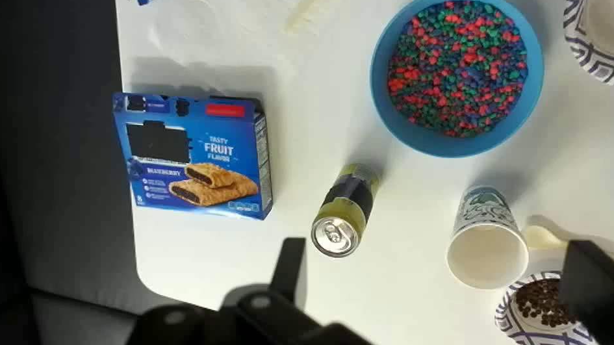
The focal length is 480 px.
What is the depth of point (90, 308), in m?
1.48
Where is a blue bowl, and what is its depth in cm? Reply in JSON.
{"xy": [431, 142], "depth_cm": 54.7}
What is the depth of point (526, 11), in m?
0.51
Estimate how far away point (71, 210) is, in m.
1.29
